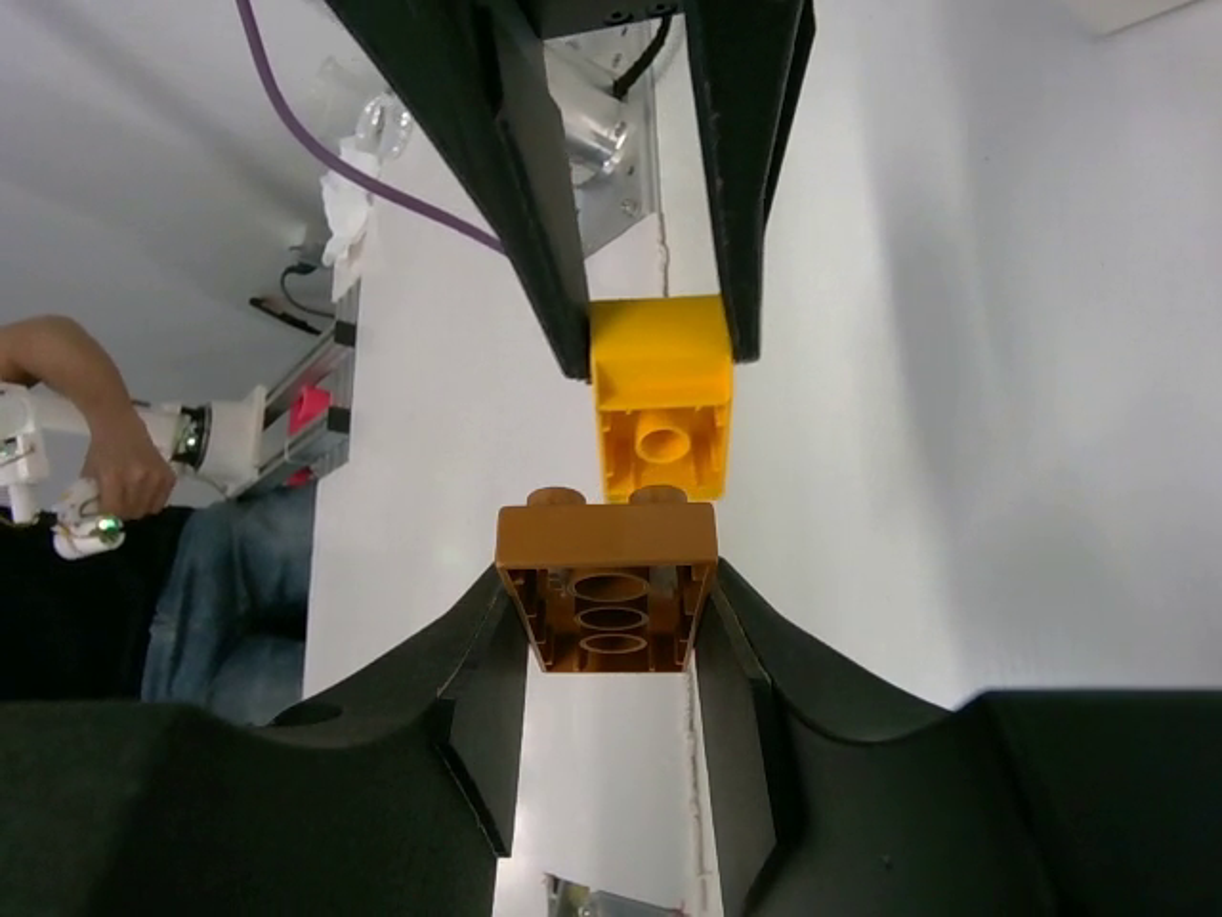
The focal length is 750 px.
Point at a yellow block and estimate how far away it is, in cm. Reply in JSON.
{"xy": [659, 352], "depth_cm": 16.4}
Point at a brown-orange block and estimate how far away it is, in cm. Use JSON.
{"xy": [608, 583], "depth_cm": 12.2}
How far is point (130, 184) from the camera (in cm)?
113.1
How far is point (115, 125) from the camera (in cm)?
102.4
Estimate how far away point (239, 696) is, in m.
0.968
